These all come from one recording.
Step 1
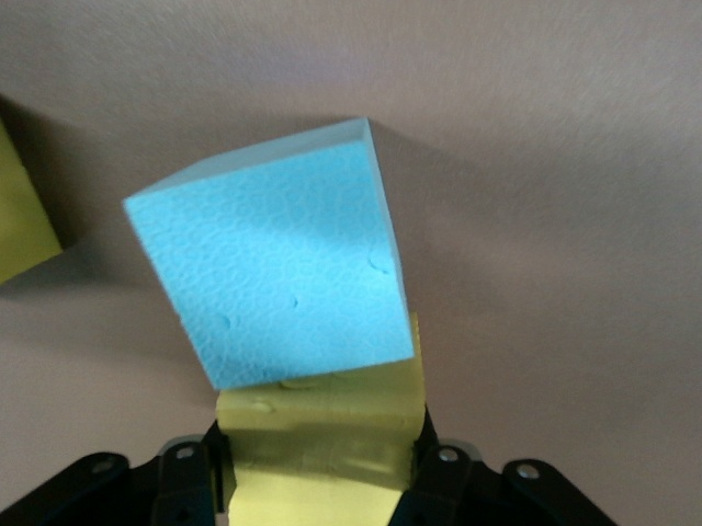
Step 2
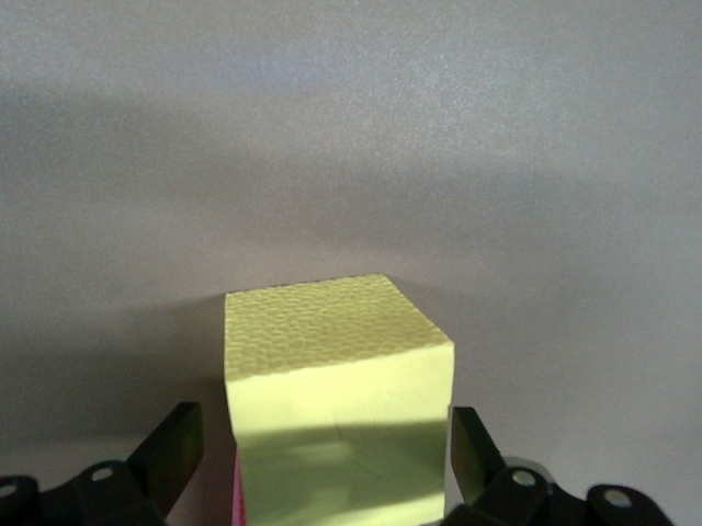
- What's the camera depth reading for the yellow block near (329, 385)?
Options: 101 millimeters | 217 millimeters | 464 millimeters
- 101 millimeters
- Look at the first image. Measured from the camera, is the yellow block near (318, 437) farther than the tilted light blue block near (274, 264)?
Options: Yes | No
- Yes
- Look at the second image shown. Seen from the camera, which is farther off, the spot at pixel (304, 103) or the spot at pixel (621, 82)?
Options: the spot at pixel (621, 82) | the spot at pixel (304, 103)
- the spot at pixel (621, 82)
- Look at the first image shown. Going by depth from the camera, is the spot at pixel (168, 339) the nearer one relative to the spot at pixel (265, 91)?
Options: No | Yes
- No
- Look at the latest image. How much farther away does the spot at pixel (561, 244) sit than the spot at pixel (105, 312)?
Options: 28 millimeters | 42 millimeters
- 42 millimeters
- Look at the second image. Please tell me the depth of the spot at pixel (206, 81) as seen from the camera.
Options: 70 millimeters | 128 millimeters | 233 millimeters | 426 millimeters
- 128 millimeters
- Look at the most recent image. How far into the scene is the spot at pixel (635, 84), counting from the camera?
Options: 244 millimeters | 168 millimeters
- 168 millimeters
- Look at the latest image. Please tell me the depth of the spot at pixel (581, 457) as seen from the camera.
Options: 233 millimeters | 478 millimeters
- 233 millimeters
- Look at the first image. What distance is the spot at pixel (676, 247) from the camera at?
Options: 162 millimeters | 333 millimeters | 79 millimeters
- 162 millimeters
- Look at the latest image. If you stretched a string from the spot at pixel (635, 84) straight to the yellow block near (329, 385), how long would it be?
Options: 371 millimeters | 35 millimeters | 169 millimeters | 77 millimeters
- 169 millimeters
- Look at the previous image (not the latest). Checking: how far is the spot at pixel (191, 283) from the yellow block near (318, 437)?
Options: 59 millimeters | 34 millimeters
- 59 millimeters
